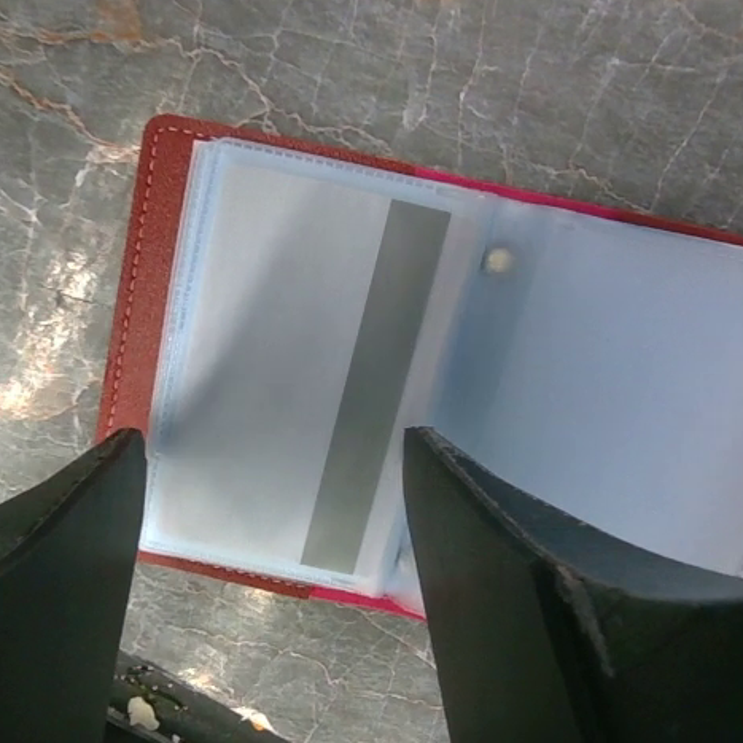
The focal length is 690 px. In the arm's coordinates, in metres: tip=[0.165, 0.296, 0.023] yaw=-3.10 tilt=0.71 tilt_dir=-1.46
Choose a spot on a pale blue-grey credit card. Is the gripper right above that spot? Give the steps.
Pale blue-grey credit card: pixel (277, 331)
Spot straight below the gripper: (278, 428)
Error right in the image ≈ 0.000 m
Error up in the image ≈ 0.022 m
Image right, in the arm's axes = (cos(yaw), sin(yaw)) = (cos(-3.10), sin(-3.10)) = (-0.999, -0.042)
Image up, in the arm's axes = (-sin(yaw), cos(yaw)) = (0.042, -0.999)
Move = error right × image right + error up × image up = 0.000 × (-0.999, -0.042) + 0.022 × (0.042, -0.999) = (0.001, -0.022) m
New position = tip + move = (0.165, 0.296) + (0.001, -0.022) = (0.166, 0.274) m
Distance to move = √(0.001² + (-0.022)²) = 0.022 m
Lined up (within 0.02 m)? 0.022 ≥ 0.02, so no
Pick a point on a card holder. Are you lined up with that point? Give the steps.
Card holder: pixel (132, 283)
Spot straight below the gripper: (278, 428)
Error right in the image ≈ -0.033 m
Error up in the image ≈ 0.033 m
Image right, in the arm's axes = (cos(yaw), sin(yaw)) = (cos(-3.10), sin(-3.10)) = (-0.999, -0.042)
Image up, in the arm's axes = (-sin(yaw), cos(yaw)) = (0.042, -0.999)
Move = error right × image right + error up × image up = -0.033 × (-0.999, -0.042) + 0.033 × (0.042, -0.999) = (0.034, -0.032) m
New position = tip + move = (0.165, 0.296) + (0.034, -0.032) = (0.199, 0.264) m
Distance to move = √(0.034² + (-0.032)²) = 0.047 m
Lined up (within 0.02 m)? 0.047 ≥ 0.02, so no
